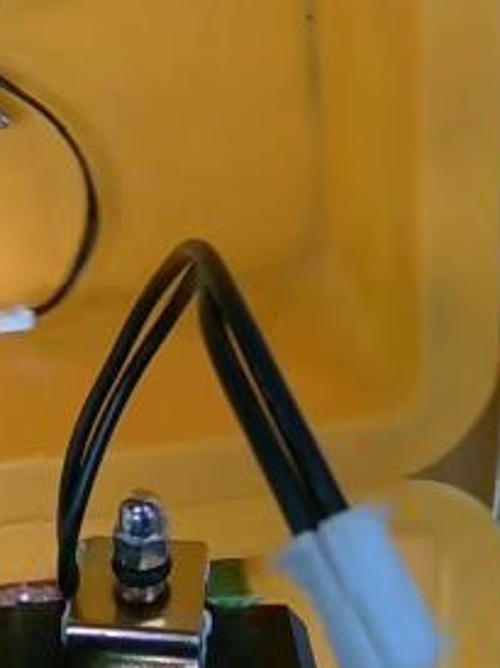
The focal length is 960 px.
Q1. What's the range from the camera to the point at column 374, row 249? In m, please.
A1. 0.214 m

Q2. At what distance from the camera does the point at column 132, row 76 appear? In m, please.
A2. 0.227 m

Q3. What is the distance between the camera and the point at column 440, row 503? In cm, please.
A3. 21.7 cm

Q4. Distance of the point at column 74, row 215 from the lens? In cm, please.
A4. 24.2 cm

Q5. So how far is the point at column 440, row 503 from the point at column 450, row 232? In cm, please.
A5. 6.3 cm

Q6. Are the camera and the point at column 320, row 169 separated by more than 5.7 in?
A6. yes

